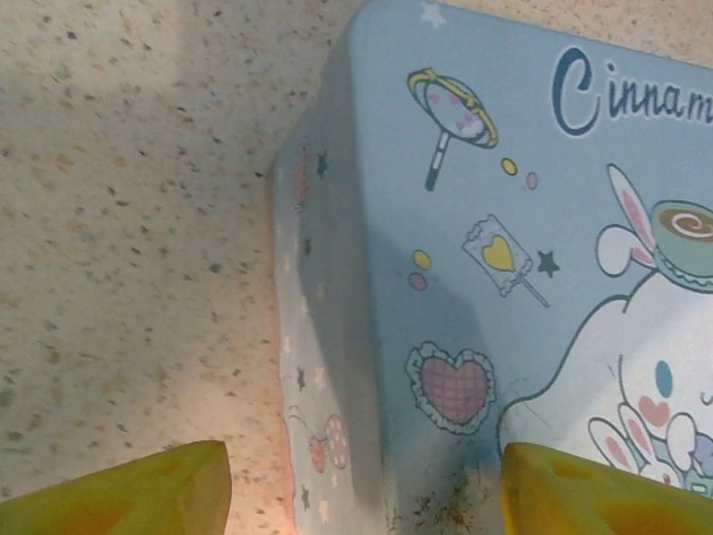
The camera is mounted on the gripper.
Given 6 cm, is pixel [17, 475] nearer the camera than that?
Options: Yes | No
No
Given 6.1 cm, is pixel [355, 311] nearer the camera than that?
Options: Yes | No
No
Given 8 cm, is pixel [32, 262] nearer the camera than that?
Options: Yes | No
No
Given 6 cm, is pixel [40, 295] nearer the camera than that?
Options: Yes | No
No
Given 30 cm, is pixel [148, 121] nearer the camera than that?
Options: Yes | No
Yes
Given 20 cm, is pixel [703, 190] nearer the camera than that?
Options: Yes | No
Yes
